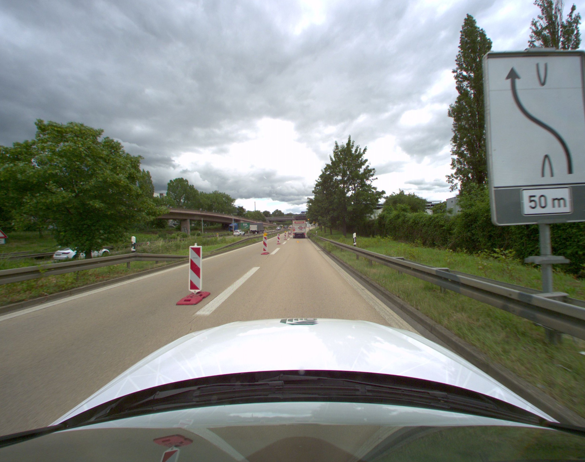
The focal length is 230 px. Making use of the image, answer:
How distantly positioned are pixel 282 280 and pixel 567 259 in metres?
9.40

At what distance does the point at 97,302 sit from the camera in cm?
524

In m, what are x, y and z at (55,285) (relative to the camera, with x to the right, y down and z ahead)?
(-6.13, 1.41, 5.96)

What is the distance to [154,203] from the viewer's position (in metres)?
14.2

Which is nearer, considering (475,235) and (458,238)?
(475,235)

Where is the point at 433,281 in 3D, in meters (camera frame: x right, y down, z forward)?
(2.75, 0.98, 4.35)

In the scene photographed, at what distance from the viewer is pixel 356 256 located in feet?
35.1

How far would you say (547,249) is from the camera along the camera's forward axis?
800 centimetres

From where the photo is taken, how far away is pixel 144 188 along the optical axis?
14646mm

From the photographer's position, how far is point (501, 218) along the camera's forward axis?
9.55 metres

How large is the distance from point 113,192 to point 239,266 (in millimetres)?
9087

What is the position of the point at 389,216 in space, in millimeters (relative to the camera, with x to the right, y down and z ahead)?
(9728, -1358, 22536)

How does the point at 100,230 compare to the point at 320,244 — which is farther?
the point at 320,244

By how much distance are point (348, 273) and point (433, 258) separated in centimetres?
323

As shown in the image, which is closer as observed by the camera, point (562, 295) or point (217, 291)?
point (562, 295)

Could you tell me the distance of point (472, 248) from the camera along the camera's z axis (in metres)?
11.7

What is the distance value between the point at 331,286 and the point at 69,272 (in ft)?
24.1

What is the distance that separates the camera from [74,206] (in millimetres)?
10734

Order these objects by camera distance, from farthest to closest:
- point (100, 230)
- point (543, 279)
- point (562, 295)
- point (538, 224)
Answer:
point (100, 230) > point (538, 224) > point (543, 279) > point (562, 295)

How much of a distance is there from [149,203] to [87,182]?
2.99 m

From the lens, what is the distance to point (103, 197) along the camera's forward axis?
12.7m

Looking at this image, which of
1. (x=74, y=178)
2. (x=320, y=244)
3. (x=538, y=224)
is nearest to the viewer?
(x=538, y=224)

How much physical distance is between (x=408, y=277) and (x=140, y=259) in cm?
985
